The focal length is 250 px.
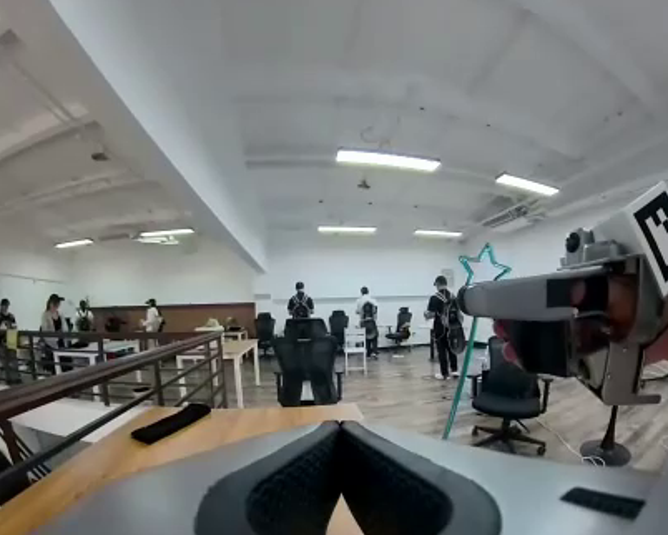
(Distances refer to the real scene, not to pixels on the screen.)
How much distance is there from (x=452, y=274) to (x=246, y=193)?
17.010 ft

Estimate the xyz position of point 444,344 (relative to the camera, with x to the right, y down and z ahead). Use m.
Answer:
(1.846, 1.264, 3.813)

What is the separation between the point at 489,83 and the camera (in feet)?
7.60

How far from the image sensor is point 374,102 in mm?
2748

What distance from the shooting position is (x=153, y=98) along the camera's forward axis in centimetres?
111.2

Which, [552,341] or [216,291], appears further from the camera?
[216,291]

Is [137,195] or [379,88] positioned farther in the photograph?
[137,195]

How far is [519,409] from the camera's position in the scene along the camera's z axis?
133.6 centimetres

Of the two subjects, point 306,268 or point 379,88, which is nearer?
point 379,88

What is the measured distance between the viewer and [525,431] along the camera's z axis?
1636mm

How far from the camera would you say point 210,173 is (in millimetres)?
2171

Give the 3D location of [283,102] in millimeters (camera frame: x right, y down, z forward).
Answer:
(-591, -1943, 2685)

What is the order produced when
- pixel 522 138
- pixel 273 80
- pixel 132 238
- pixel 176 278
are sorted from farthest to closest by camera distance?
pixel 176 278 > pixel 132 238 > pixel 522 138 > pixel 273 80

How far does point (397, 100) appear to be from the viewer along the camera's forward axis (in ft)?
8.89

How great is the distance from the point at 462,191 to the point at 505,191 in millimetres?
898

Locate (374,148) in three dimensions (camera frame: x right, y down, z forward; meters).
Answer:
(0.599, -1.800, 3.622)

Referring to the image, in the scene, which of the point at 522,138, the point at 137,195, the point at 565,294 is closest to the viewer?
the point at 565,294

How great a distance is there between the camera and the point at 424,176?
13.631 feet

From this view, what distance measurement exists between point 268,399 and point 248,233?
2.53 m

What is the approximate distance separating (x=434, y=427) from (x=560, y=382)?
2408 mm

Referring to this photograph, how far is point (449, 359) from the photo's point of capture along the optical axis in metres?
3.83

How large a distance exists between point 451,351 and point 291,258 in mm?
3821

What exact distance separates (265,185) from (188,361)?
3100 mm
